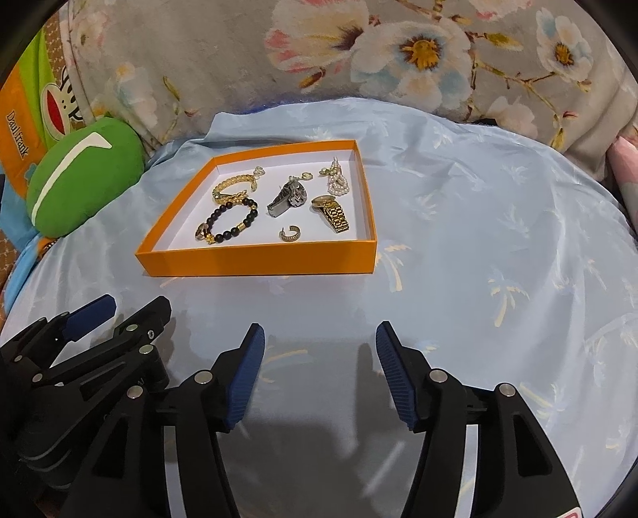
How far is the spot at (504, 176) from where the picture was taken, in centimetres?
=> 24.0 cm
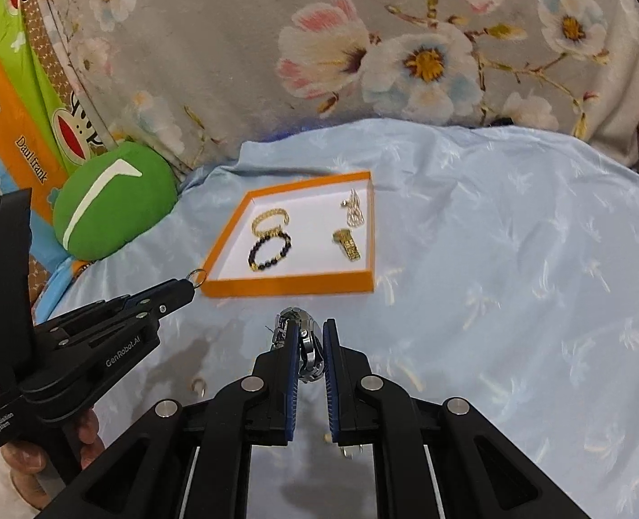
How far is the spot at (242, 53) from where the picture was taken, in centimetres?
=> 39.0 cm
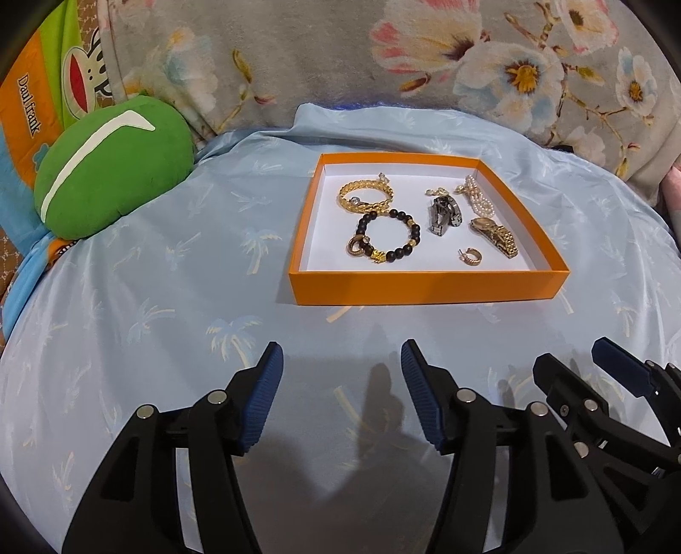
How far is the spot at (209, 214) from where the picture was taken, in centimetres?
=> 26.2 cm
